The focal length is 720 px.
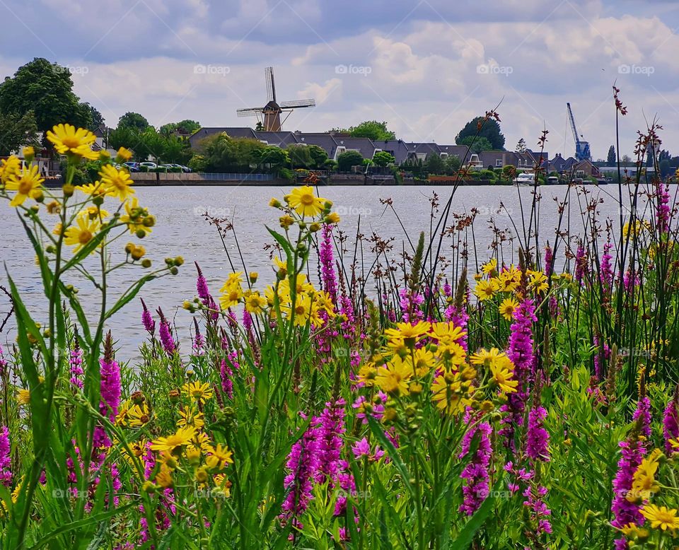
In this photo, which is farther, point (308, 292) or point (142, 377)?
point (142, 377)

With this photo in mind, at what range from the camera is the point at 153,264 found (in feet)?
46.6

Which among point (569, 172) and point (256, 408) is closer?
point (256, 408)

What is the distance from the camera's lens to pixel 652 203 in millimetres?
5383

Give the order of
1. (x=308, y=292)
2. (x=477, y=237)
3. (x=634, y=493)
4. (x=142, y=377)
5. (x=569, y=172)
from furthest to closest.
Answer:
(x=477, y=237), (x=569, y=172), (x=142, y=377), (x=308, y=292), (x=634, y=493)

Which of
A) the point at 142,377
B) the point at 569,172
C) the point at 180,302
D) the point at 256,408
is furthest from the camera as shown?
the point at 180,302

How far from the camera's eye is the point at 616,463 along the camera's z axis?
7.29ft

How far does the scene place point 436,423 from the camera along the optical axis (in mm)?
2180

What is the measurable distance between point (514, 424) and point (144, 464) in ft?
4.21

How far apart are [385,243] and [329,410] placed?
3.82m

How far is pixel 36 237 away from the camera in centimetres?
135

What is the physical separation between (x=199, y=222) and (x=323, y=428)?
1174 inches

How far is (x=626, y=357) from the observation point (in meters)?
4.39

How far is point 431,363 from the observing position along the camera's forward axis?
164 centimetres

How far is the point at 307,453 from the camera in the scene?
207 cm

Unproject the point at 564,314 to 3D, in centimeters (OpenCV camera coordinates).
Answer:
(190, 34, 605)

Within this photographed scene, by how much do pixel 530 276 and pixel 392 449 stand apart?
2.70 meters

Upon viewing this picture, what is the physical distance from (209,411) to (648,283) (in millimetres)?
4361

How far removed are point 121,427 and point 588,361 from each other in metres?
3.48

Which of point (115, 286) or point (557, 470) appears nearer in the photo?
point (557, 470)

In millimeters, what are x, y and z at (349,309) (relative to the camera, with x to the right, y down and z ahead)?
(63, 213, 4367)

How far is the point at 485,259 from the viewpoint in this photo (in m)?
15.0

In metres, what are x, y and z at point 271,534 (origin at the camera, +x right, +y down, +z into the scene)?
(-0.22, 0.83, 2.29)
